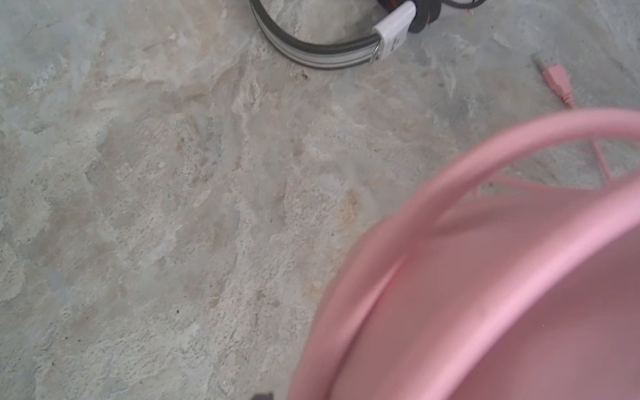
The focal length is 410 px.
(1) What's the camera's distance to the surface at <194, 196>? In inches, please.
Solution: It's roughly 12.7 inches from the lens.
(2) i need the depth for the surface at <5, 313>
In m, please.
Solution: 0.279 meters.
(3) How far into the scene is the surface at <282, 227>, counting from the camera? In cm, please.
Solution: It's about 32.4 centimeters away.
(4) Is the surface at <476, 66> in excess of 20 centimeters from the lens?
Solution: Yes.
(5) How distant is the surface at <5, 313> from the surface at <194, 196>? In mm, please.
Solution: The distance is about 155 millimeters.
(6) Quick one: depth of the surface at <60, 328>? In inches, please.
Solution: The depth is 11.1 inches.
